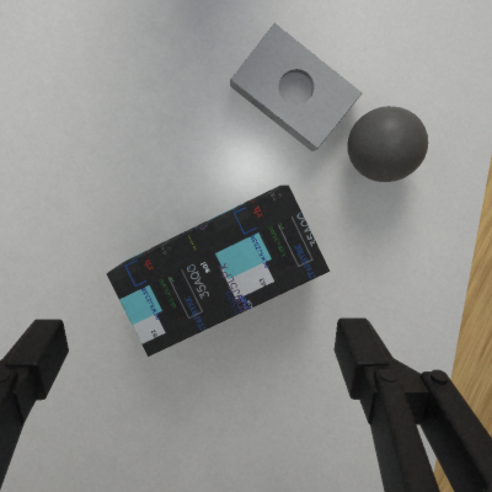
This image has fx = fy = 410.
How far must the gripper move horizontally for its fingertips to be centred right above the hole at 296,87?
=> 11.8 centimeters
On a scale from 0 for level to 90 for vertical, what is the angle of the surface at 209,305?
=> 0 deg
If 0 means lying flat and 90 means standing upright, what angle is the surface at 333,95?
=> 0 deg
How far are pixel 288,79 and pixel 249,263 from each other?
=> 10.5 centimeters
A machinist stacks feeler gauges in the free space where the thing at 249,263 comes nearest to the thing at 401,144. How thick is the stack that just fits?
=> 3.8 centimeters
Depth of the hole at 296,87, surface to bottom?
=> 0.6 centimeters
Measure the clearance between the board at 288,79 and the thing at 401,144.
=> 0.7 centimeters
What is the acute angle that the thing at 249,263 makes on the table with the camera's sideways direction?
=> 26 deg
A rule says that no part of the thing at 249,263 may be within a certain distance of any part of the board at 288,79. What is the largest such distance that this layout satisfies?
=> 2.7 centimeters
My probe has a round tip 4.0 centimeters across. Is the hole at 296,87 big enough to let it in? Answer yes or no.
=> no
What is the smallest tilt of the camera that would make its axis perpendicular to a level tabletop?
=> 8 deg
